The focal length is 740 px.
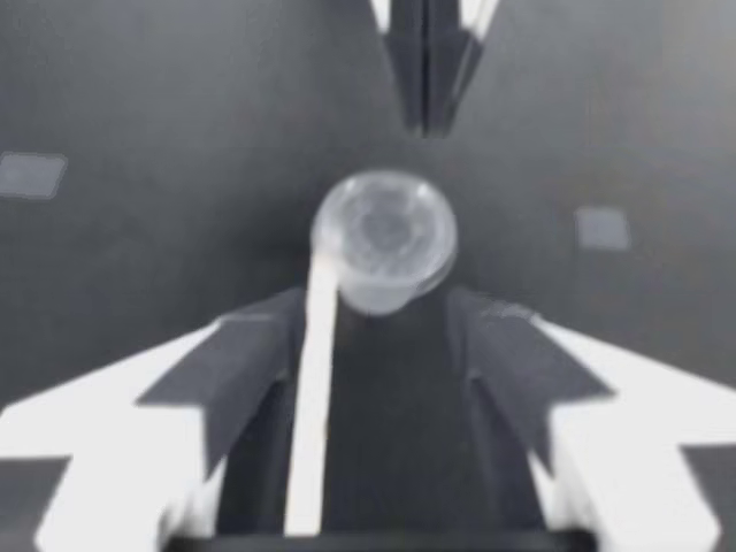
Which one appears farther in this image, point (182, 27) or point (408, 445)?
point (182, 27)

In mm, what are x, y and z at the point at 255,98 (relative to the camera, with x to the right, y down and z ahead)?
(-53, -69, 291)

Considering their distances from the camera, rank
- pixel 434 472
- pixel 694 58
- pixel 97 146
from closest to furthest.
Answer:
pixel 434 472, pixel 97 146, pixel 694 58

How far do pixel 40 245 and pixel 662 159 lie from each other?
0.237 meters

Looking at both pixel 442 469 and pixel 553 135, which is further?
pixel 553 135

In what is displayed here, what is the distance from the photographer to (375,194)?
23.1cm

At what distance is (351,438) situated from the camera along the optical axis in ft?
0.737

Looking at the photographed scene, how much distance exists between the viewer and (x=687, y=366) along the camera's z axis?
250 mm

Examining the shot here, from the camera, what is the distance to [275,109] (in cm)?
28.9

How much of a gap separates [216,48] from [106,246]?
0.103 meters

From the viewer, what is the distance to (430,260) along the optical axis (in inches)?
8.68

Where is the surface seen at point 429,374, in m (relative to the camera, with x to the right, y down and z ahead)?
(0.013, 0.033, 0.238)

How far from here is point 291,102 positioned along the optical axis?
11.47 inches

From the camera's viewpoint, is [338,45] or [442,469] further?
[338,45]

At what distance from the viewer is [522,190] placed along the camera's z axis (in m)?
0.280

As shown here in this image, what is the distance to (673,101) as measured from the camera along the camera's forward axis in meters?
0.317

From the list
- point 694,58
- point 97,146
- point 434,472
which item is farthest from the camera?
point 694,58

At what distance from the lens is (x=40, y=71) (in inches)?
11.30

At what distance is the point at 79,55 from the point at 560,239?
0.203 metres

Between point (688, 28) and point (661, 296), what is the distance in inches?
6.13

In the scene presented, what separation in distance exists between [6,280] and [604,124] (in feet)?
0.763

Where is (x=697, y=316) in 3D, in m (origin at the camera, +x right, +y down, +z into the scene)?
(0.109, 0.016, 0.260)

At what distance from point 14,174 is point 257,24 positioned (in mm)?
118
